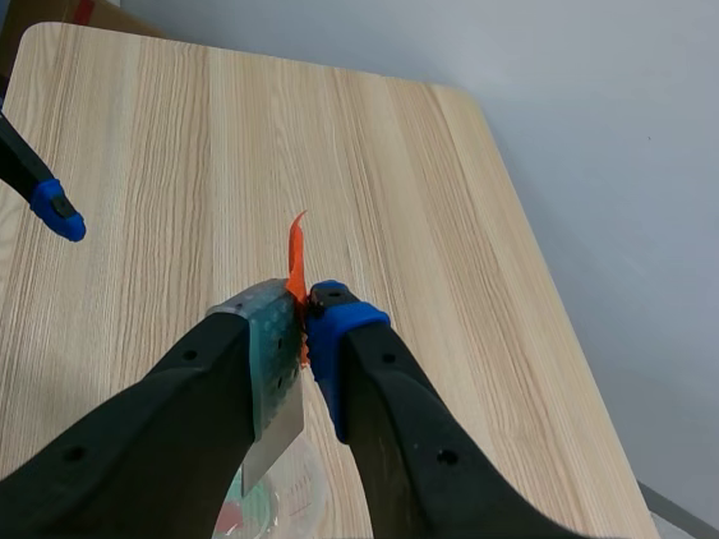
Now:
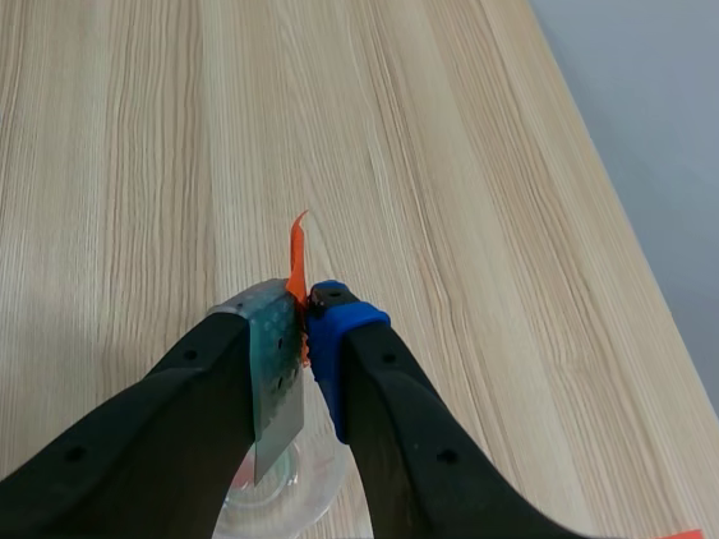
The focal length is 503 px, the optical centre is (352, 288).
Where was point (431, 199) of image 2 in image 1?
[398, 286]
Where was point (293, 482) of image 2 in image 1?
[272, 527]
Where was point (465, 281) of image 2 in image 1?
[425, 357]
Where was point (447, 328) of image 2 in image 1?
hidden
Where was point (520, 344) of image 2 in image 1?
[470, 413]
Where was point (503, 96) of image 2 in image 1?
[462, 199]
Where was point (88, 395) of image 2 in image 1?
hidden
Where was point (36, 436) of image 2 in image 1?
hidden
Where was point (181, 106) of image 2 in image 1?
[190, 198]
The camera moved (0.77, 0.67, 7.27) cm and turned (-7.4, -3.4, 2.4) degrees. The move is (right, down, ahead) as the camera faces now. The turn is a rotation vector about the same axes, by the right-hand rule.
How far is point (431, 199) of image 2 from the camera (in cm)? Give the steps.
Match in image 1: (398, 286)
Lens distortion: small
Without the rotation = (398, 286) rotated by (7.4, 3.4, -2.4) degrees = (427, 218)
Parallax in y = 218 − 199 = 19 px
Pixels from centre = 218 − 288 = -70 px
Depth = (focal length × move down − pixels from centre × move ahead) / parallax = (503 × 0.67 − (-70) × 7.27) / 19 = (337.01 − (-508.9)) / 19 = 845.91 / 19 = 44.5 cm
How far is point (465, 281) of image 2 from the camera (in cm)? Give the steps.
Match in image 1: (425, 357)
Lens distortion: small
Without the rotation = (425, 357) rotated by (7.4, 3.4, -2.4) degrees = (456, 288)
Parallax in x = 456 − 465 = -9 px, too small to triangulate
Depth by eye ≈ 41.9 cm
